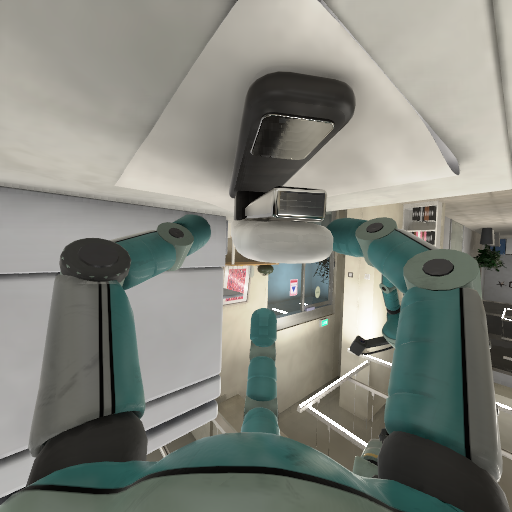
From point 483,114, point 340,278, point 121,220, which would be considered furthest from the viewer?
point 340,278

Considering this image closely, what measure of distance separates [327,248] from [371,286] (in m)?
3.997

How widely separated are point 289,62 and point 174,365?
0.365 metres

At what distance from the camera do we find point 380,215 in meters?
3.641

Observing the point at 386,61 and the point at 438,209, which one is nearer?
the point at 386,61

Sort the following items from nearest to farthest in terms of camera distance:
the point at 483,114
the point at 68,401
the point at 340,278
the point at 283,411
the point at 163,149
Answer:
1. the point at 68,401
2. the point at 483,114
3. the point at 163,149
4. the point at 283,411
5. the point at 340,278

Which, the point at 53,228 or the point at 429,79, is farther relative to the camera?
the point at 53,228

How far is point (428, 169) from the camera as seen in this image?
123 millimetres

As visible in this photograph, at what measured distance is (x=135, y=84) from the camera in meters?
0.076

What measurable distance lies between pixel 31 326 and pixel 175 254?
25.0 centimetres

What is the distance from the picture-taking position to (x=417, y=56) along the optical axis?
62 mm

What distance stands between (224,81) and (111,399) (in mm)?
91

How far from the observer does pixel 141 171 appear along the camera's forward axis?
0.532ft

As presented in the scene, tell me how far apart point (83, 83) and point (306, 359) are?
4711 mm

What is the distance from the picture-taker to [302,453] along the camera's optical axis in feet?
0.092

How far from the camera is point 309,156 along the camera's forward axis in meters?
0.109

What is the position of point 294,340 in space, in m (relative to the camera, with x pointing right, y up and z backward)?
(0.676, -1.485, -3.974)

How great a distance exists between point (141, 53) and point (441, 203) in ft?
17.108

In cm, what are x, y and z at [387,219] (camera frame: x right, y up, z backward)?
(5.6, 1.6, -9.7)

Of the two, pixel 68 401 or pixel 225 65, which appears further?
pixel 225 65

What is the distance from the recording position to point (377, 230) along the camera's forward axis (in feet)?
0.308

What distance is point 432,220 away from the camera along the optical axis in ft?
12.973

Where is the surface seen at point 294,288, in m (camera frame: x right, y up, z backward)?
(0.683, -0.577, -4.015)
